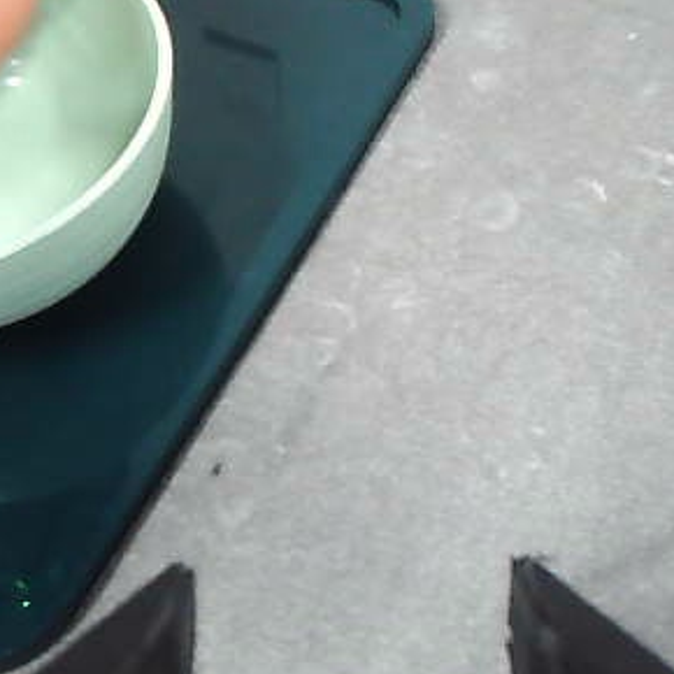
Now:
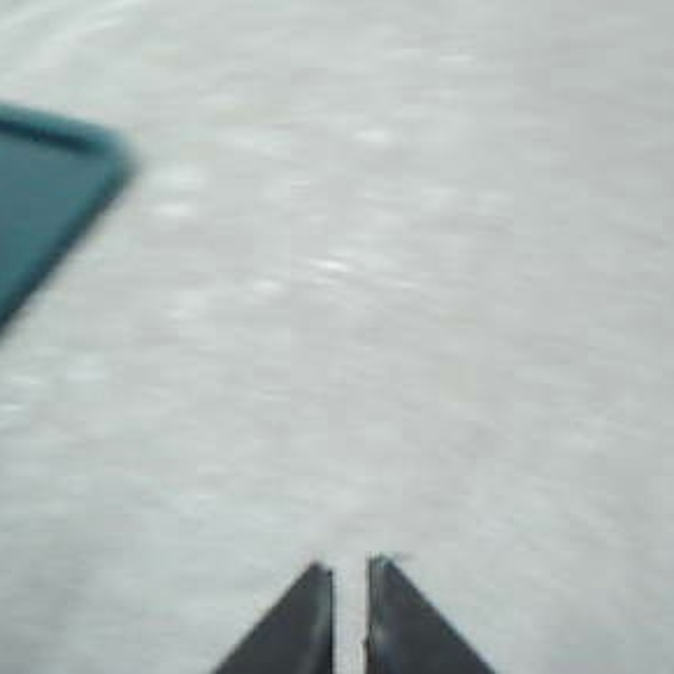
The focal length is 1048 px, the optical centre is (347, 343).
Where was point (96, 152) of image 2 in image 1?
[403, 4]
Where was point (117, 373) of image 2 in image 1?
[433, 301]
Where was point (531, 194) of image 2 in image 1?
out of view
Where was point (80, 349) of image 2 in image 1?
[392, 269]
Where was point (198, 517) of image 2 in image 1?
[527, 491]
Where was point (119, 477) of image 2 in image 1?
[442, 435]
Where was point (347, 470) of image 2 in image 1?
out of view
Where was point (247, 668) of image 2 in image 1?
on the gripper
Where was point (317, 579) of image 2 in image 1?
on the gripper
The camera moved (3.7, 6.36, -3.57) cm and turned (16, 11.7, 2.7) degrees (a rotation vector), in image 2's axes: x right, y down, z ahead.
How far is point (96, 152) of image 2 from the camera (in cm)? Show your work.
Match in image 1: (403, 4)
Lens distortion: small
Without the rotation = (403, 4) rotated by (-16, -11.7, -2.7) degrees = (180, 309)
Shift in y = 309 - 152 = 157 px
Pixels from centre = 309 - 343 = -34 px
Depth = (focal length · move down - pixels from centre · move ahead) / shift = (1048 · 6.36 - (-34) · (-3.57)) / 157 = (6665.28 - 121.38) / 157 = 6543.9 / 157 = 41.7 cm
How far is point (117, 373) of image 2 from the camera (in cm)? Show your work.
Match in image 1: (433, 301)
Lens distortion: small
Without the rotation = (433, 301) rotated by (-16, -11.7, -2.7) degrees = (221, 601)
Shift in y = 601 - 373 = 228 px
Pixels from centre = 601 - 343 = 258 px
Depth = (focal length · move down - pixels from centre · move ahead) / shift = (1048 · 6.36 - 258 · (-3.57)) / 228 = (6665.28 - (-921.06)) / 228 = 7586.34 / 228 = 33.3 cm
